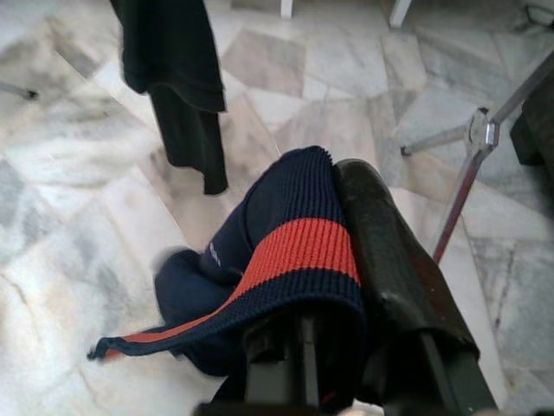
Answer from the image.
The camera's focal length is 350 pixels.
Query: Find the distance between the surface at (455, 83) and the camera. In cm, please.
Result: It's 114.2 cm away.
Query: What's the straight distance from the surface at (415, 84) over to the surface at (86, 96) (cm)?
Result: I'd say 100.4 cm.
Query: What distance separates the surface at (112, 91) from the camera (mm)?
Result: 1032 mm.
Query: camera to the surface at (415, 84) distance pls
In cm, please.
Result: Its depth is about 112.8 cm.
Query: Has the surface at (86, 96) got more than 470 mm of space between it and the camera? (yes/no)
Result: Yes
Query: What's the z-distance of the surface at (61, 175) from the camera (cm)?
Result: It's about 87.8 cm away.
